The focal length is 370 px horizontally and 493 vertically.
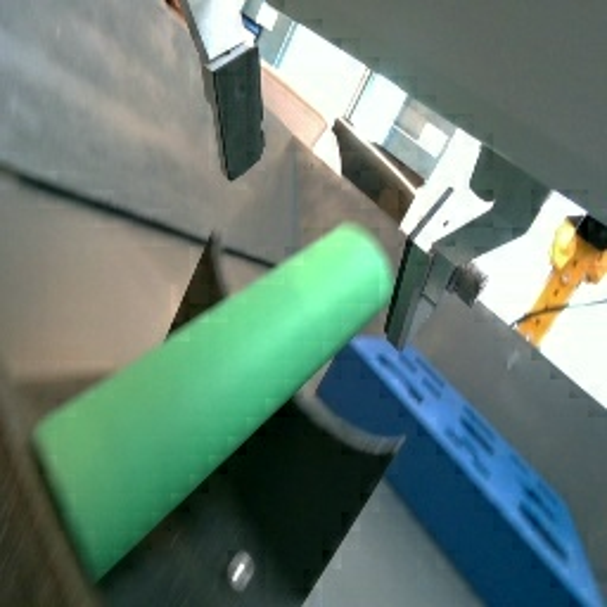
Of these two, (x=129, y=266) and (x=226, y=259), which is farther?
(x=226, y=259)

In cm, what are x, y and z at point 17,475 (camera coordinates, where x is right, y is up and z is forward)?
(-7.3, -3.4, 9.6)

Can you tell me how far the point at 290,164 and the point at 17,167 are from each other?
449 mm

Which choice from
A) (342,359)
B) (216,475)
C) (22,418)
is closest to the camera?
(22,418)

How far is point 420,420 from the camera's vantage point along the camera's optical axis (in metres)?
0.296

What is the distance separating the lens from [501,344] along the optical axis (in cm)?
51.9

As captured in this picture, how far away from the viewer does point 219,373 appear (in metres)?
0.129

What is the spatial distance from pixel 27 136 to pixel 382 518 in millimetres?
336

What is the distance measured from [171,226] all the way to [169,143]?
0.234 feet

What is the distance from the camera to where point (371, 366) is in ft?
1.047

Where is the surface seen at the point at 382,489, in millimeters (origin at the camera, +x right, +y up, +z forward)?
(68, -111, 292)

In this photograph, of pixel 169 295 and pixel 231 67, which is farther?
pixel 169 295

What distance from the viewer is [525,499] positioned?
0.323 m

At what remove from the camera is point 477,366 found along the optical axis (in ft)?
1.717

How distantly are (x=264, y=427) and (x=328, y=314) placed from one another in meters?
0.050

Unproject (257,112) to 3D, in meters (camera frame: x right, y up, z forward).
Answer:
(-0.016, 0.057, 0.148)

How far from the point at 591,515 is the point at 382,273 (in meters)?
0.460

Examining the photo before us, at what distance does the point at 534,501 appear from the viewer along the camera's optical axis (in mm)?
363

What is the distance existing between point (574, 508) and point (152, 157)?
58.3 centimetres

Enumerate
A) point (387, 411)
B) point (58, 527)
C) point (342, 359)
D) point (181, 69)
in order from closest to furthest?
point (58, 527) → point (387, 411) → point (342, 359) → point (181, 69)

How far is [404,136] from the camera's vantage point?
11.013 feet

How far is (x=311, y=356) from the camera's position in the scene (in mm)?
153

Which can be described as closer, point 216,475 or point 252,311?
point 252,311
